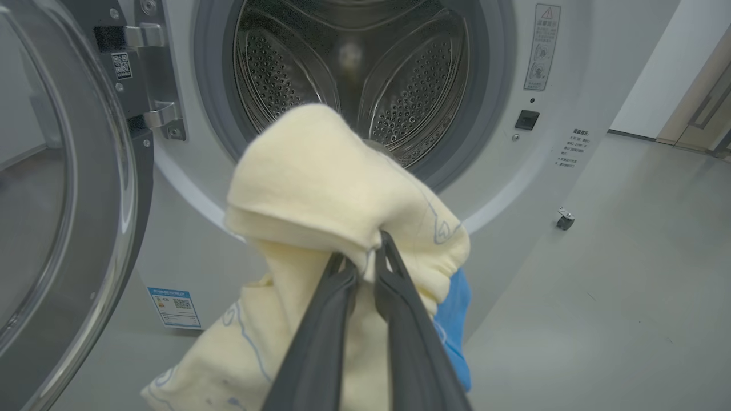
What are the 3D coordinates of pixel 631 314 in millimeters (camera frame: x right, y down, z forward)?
(740, 327, 747)

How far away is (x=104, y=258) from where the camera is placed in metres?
0.19

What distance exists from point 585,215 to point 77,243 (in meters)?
1.49

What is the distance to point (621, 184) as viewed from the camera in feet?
4.78

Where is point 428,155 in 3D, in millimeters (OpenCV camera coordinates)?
(86, -59, 391)

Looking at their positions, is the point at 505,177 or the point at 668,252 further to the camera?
the point at 668,252

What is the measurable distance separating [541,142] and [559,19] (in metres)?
0.13

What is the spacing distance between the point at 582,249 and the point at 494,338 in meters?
0.60

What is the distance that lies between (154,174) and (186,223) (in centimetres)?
7.2

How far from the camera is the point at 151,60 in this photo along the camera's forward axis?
0.27 metres

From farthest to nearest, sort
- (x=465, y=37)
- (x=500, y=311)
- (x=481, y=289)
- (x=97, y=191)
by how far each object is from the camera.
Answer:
(x=500, y=311), (x=481, y=289), (x=465, y=37), (x=97, y=191)

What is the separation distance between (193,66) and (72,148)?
13.8 cm

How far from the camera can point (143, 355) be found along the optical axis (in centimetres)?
46.6

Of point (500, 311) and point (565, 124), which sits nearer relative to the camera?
point (565, 124)

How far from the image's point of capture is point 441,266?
117 mm

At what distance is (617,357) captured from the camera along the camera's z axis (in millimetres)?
626

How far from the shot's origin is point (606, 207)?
1237mm

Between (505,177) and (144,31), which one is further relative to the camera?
(505,177)

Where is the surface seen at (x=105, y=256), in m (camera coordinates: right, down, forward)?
(-0.183, 0.041, 0.188)

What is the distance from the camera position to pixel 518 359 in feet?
1.90

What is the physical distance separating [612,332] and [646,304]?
22.3 cm

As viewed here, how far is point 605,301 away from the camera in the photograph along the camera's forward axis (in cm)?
77.2

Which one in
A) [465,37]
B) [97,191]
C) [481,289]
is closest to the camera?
[97,191]
